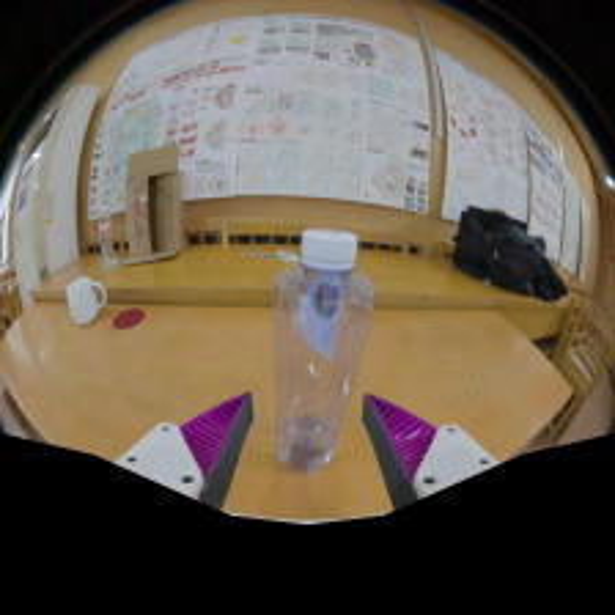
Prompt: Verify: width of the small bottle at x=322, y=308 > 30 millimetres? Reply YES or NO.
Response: YES

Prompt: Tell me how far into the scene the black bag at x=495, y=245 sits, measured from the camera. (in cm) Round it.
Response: 64 centimetres

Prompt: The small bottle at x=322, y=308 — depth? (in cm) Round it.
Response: 13 centimetres

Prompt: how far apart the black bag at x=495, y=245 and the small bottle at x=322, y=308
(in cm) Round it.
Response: 88 centimetres

